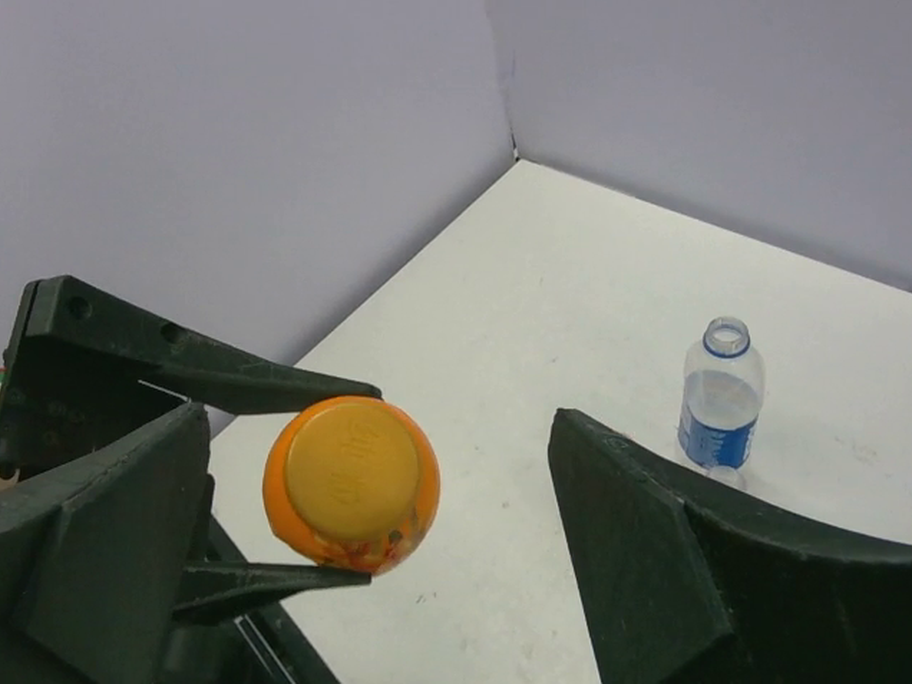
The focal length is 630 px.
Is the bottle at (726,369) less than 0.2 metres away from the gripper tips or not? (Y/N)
N.

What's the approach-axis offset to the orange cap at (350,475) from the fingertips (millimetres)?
~16 millimetres.

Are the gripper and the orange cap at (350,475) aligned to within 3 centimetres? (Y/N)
N.

